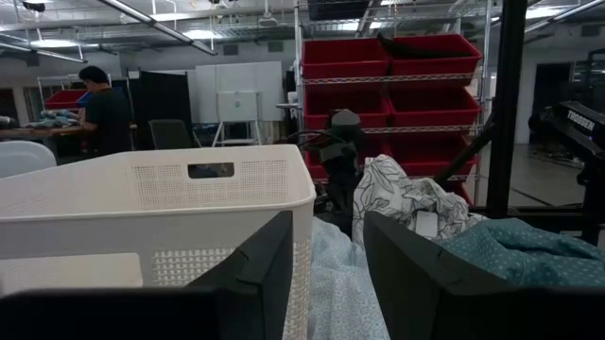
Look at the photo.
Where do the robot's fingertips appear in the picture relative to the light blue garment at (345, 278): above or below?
above
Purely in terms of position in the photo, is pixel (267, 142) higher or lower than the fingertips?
higher
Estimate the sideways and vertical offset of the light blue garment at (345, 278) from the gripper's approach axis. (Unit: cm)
right by 3.9 cm and down by 19.6 cm
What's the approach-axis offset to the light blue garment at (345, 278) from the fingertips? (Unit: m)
about 0.214 m
